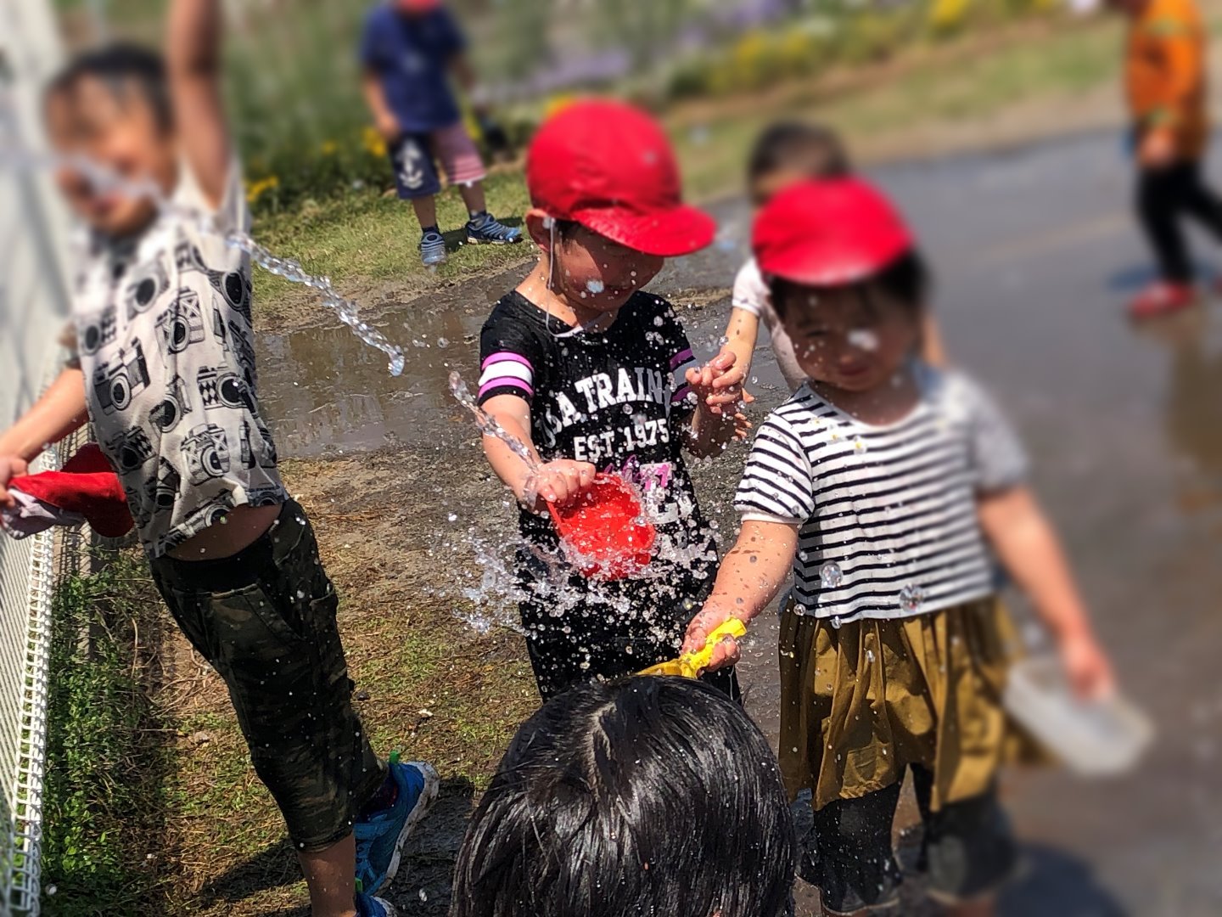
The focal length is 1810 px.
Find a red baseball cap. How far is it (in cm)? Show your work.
Position in the image: (615, 177)
Edges: (541, 126), (708, 244)
Apparent size = √((708 − 541)² + (244 − 126)²) = 204 px
Physical size ≈ 18.3 cm
Distance from the camera = focal length × physical size ÷ apparent size = 1810 × 18.3 ÷ 204 = 162.4 cm
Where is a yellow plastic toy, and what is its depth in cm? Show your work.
Position in the image: (700, 655)
Edges: (641, 674), (746, 625)
Apparent size = √((746 − 641)² + (674 − 625)²) = 116 px
Physical size ≈ 12.1 cm
Distance from the camera = focal length × physical size ÷ apparent size = 1810 × 12.1 ÷ 116 = 188.8 cm
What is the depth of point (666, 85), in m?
1.46
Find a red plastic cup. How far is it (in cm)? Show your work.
Position in the image: (605, 530)
Edges: (582, 494), (633, 572)
Apparent size = √((633 − 582)² + (572 − 494)²) = 93 px
Physical size ≈ 10.8 cm
Distance from the camera = focal length × physical size ÷ apparent size = 1810 × 10.8 ÷ 93 = 210.2 cm
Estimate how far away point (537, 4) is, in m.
1.52
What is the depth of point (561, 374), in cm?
207.3
